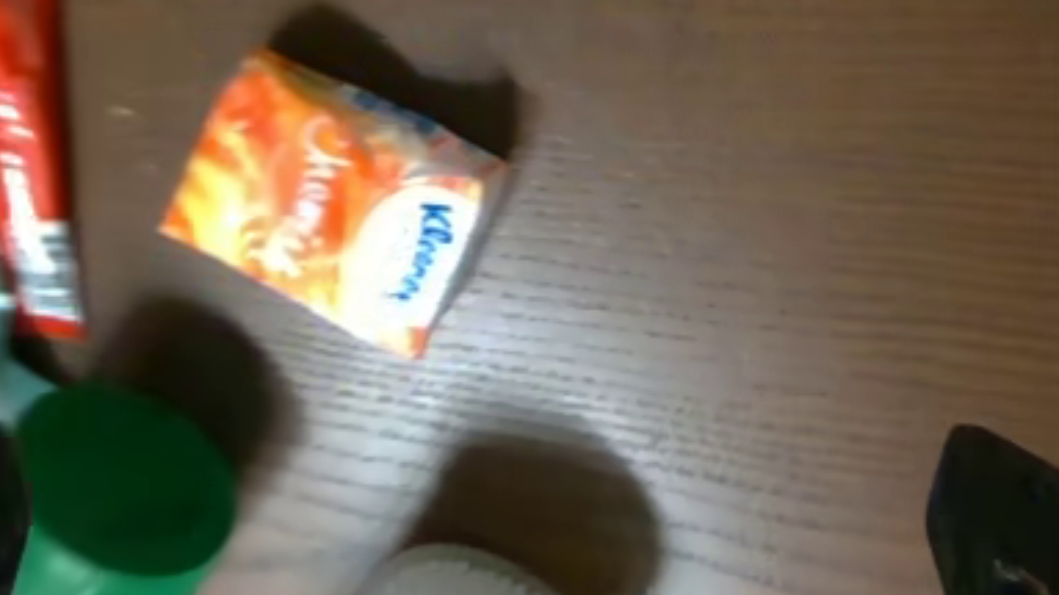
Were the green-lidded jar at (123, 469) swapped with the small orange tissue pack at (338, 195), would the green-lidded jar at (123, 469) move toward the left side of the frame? no
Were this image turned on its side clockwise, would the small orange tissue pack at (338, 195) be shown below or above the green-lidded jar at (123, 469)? below
